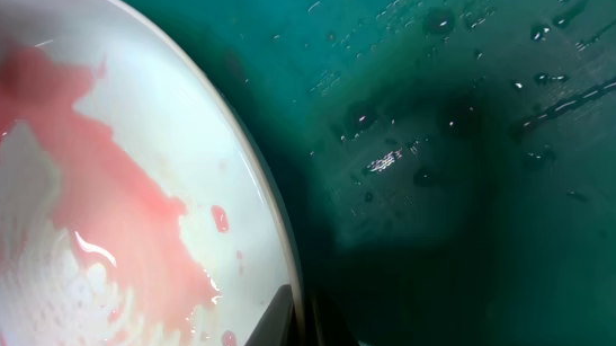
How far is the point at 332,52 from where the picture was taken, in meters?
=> ~0.09 m
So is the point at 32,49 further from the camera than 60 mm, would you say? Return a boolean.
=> True
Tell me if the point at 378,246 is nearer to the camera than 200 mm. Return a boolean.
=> True
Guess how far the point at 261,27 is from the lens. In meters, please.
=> ~0.10 m
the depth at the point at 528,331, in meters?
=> ~0.08 m
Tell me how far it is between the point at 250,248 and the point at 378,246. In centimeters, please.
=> ~4 cm
